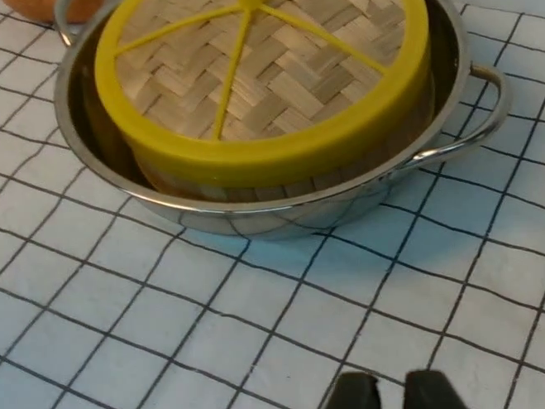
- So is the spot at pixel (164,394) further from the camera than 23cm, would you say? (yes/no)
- Yes
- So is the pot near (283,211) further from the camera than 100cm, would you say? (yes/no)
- No
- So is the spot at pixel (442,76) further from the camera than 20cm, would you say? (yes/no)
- Yes
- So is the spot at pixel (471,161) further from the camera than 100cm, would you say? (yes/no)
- No
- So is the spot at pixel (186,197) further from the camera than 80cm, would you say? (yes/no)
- No
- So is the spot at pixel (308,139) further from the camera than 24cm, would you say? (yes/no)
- Yes
